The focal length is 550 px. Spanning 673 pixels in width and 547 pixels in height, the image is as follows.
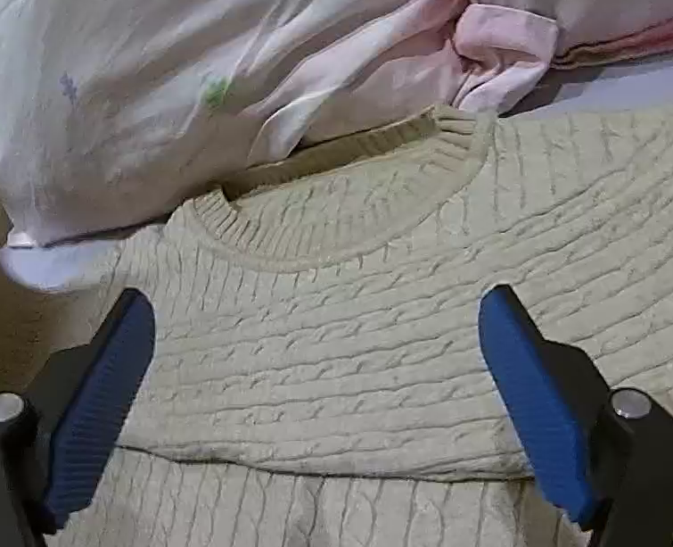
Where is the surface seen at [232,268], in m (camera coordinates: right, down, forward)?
(-0.065, -0.003, 0.342)

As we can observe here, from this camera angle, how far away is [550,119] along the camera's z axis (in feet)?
0.864

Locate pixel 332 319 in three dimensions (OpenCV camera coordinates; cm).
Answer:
(-0.2, 2.3, 27.9)

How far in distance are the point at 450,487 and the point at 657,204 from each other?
142mm

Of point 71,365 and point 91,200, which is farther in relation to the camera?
point 91,200

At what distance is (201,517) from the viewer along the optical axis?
0.251 meters

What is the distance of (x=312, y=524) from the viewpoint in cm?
22.0

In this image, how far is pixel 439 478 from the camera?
0.204 metres

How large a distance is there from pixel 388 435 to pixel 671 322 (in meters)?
0.122

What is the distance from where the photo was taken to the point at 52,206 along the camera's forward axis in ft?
1.404

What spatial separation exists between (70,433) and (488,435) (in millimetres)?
166

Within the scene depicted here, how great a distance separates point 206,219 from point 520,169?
0.215m

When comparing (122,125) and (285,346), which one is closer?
(285,346)

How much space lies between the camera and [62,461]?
0.235 ft

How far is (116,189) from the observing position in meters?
0.391

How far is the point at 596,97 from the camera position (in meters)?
0.253

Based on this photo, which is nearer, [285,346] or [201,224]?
[285,346]
